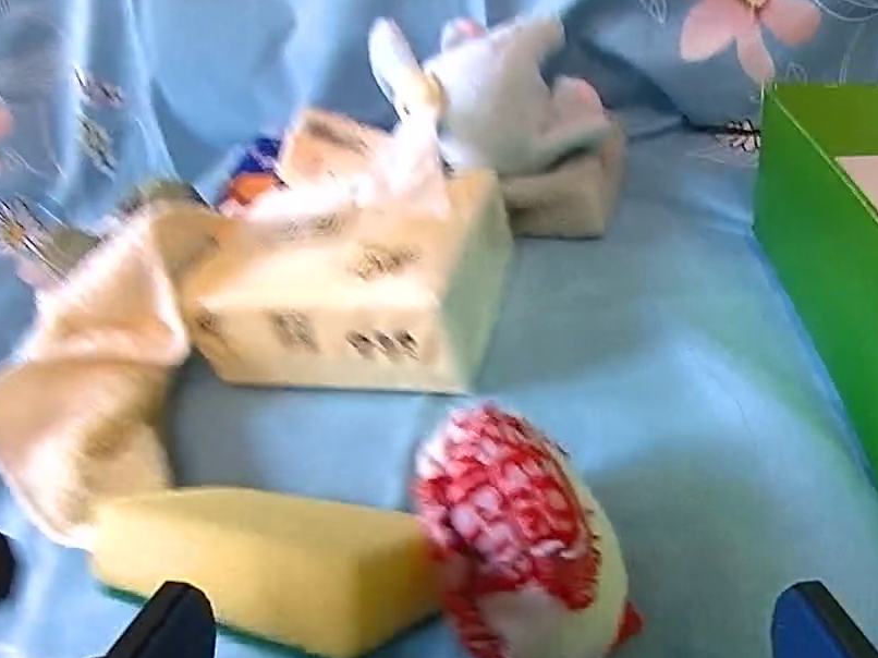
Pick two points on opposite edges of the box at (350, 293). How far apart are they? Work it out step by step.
Real size ≈ 6.9 cm
Opposite edges: (334, 212), (369, 386)
Apparent size = √((369 − 334)² + (386 − 212)²) = 177 px
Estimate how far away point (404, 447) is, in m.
0.237
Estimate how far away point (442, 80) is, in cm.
26.5
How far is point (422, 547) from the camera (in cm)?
16.4
